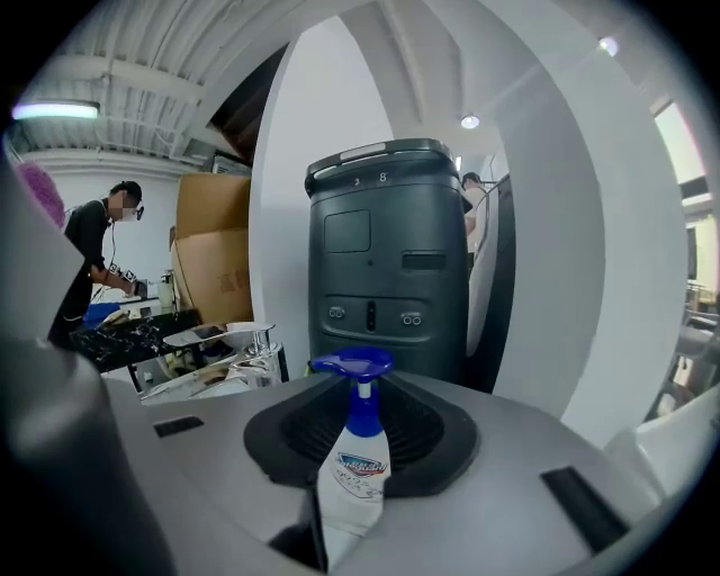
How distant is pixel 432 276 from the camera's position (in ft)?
1.387

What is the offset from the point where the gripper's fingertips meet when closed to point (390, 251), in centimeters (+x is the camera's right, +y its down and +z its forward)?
(9.0, -15.0, 33.9)

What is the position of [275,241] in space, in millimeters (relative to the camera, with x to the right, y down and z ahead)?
(-337, -184, 624)

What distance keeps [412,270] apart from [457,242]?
5.81 inches

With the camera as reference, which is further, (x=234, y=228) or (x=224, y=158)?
(x=224, y=158)

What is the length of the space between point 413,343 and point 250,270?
65.4 cm

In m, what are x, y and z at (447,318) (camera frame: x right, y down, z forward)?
(0.239, 0.086, 0.432)

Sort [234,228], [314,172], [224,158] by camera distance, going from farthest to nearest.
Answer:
[224,158], [234,228], [314,172]

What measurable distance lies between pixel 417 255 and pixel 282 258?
0.530 m

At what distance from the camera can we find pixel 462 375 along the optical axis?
1.629ft

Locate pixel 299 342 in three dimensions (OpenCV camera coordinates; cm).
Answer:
(-28.5, 26.1, 76.1)

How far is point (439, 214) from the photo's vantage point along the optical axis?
40.5cm

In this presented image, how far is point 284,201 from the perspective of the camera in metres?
0.641

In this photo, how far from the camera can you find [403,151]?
0.357 metres

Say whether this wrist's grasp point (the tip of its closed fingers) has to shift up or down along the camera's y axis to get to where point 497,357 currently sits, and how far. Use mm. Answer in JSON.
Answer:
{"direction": "down", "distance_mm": 182}

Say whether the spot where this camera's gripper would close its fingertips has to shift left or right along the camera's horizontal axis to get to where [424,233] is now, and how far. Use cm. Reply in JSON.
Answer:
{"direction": "right", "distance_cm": 17.5}

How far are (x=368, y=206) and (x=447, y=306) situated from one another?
352 mm

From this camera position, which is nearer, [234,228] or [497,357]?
[497,357]

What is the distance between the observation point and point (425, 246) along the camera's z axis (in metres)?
0.418

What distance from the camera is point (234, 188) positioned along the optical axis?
0.543 metres

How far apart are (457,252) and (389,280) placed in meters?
0.199

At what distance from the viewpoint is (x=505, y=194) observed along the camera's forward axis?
0.440m

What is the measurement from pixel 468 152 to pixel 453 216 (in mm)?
5773

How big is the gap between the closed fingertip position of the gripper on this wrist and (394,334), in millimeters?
384

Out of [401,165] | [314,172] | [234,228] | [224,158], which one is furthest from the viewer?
[224,158]

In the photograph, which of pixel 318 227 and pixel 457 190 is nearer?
pixel 457 190

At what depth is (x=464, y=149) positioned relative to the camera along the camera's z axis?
365.0cm
